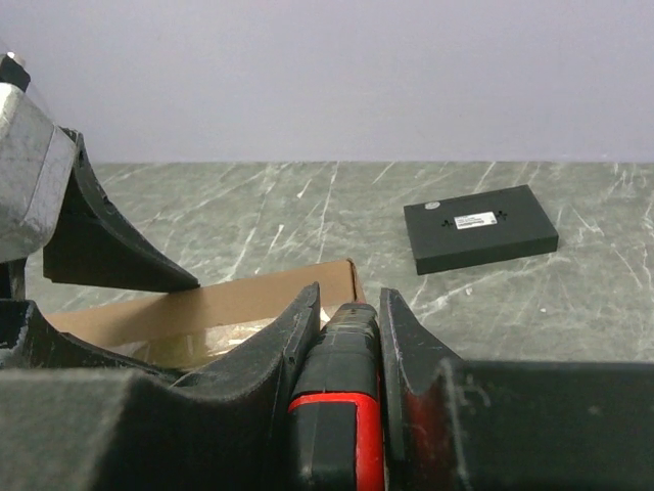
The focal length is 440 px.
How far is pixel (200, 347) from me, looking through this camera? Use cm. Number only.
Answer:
24.3
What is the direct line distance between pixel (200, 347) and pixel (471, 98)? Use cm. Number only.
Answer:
49.7
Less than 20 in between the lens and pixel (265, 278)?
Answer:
Yes
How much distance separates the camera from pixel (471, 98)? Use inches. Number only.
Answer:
22.9
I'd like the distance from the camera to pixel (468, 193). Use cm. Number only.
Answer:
58.2
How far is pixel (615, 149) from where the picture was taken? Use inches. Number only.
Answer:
21.9
